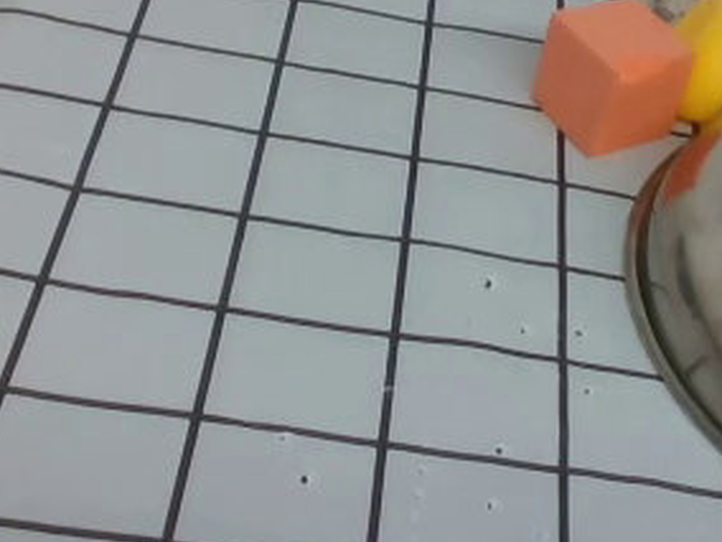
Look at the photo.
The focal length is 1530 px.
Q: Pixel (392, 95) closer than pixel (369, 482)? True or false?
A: False
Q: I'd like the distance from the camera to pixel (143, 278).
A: Roughly 452 millimetres
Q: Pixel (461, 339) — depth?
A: Roughly 450 millimetres
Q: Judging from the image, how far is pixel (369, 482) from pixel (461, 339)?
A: Roughly 63 millimetres
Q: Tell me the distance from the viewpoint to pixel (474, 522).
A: Roughly 399 millimetres
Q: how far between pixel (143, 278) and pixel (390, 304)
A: Roughly 71 millimetres
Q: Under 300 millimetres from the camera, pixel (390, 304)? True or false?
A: False
